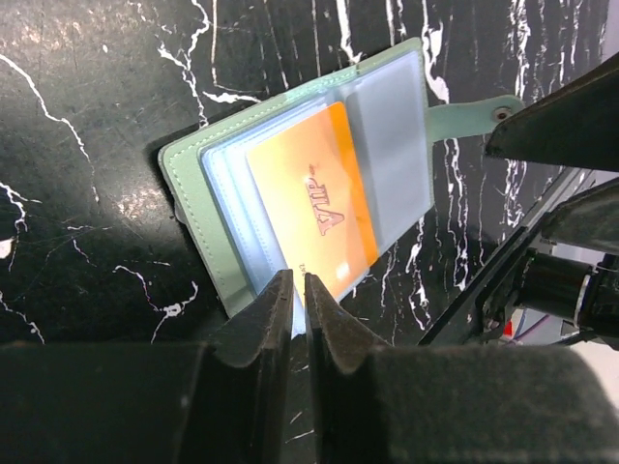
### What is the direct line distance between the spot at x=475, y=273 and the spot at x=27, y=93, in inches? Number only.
13.2

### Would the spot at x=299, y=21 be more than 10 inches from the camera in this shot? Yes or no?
No

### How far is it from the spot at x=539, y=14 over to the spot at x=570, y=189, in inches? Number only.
11.2

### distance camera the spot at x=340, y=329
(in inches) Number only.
3.5

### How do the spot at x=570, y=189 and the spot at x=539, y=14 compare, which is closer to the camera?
spot at x=539, y=14

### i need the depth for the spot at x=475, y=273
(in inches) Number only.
13.2

